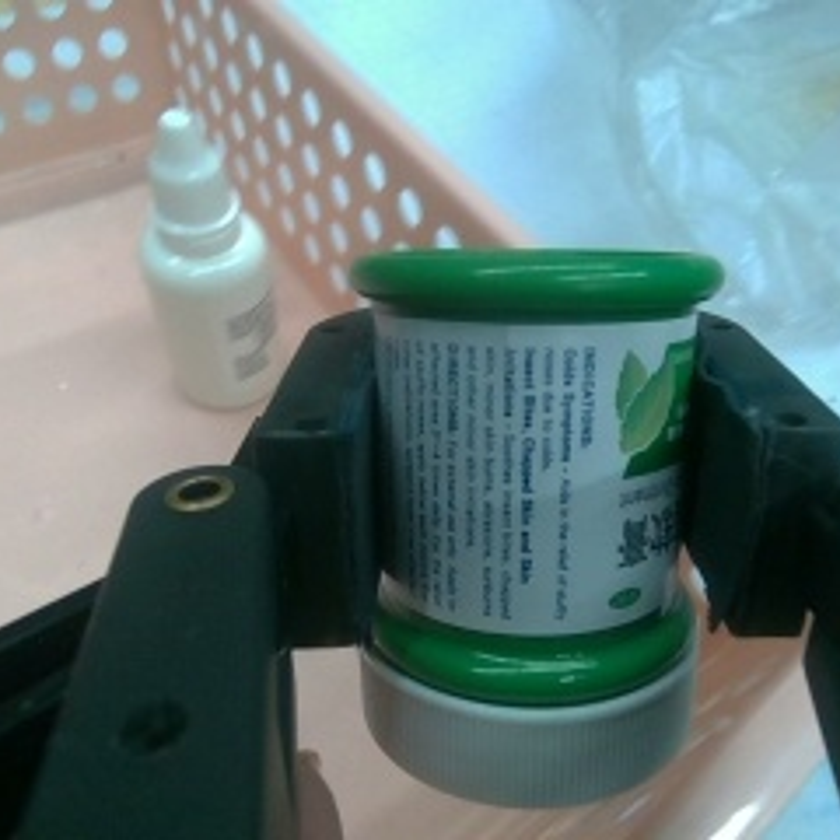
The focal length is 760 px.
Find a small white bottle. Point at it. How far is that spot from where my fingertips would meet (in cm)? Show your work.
Where the fingertips would meet: pixel (513, 387), depth ≈ 10.8 cm
Small white bottle: pixel (204, 250), depth ≈ 17.7 cm
Forward = object depth - fingertip depth = 17.7 - 10.8 = 6.9 cm
Right of the fingertips ≈ -6.9 cm
Down from the fingertips ≈ -3.5 cm
Straight-line distance = sqrt(forward^2 + right^2 + down^2) = sqrt(6.9^2 + (-6.9)^2 + (-3.5)^2) = 10.4 cm
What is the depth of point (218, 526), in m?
0.07
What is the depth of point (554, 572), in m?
0.09
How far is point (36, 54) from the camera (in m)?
0.24
